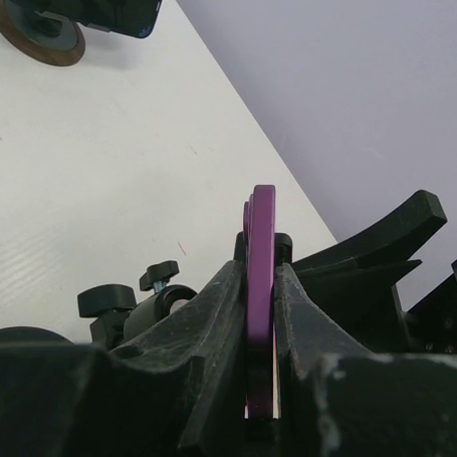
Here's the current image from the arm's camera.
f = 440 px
If I add a logo on one half, which half keeps it off the dark phone, left or right?
Answer: right
Does the dark phone appear somewhere other than right of the photo's centre?
Answer: yes
